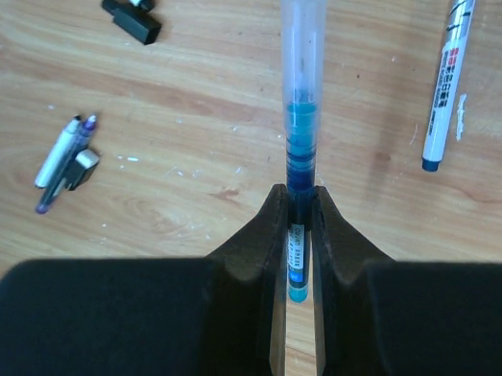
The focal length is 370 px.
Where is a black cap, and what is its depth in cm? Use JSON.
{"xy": [131, 18], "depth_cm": 21.1}
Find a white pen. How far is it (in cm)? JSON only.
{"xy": [62, 145], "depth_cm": 27.0}
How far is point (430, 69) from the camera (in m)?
0.192
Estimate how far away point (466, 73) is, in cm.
18.9
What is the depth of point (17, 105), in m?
0.275
